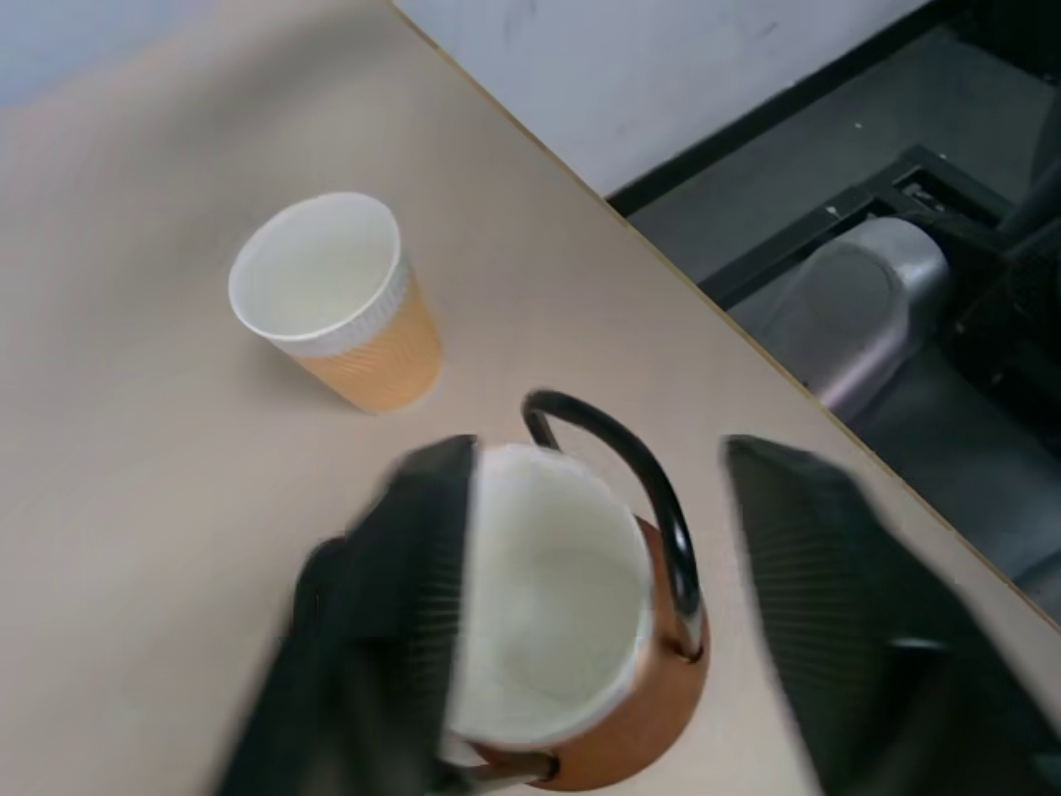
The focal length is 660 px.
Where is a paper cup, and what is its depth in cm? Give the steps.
Location: (322, 282)
Edge pixels: (293, 207), (367, 411)
Size in the image = sqrt((367 - 293)**2 + (411 - 207)**2) = 217 px
Real size ~ 9.6 cm
Depth = focal length * real size / size in the image = 660 * 9.6 / 217 = 29.2 cm
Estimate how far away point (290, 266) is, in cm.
28.1
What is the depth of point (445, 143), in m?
0.392
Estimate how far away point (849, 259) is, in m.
0.415
